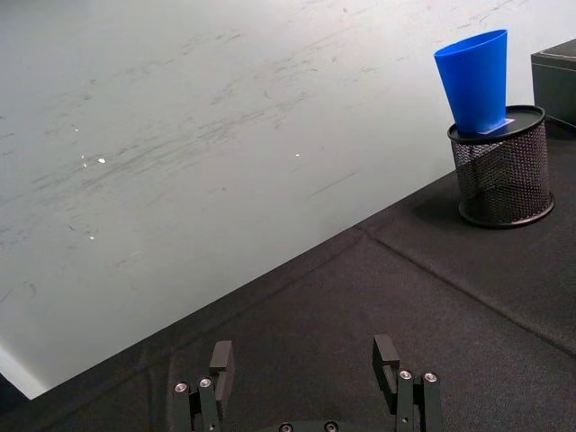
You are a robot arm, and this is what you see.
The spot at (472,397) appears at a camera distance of two hundred twenty-seven millimetres.
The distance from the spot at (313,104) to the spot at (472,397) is five hundred fifty-seven millimetres.
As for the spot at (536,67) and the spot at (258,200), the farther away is the spot at (258,200).
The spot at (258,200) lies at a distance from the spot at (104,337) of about four hundred ten millimetres.
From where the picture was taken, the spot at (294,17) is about six hundred seventeen millimetres away.
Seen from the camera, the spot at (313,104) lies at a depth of six hundred seventy-five millimetres.
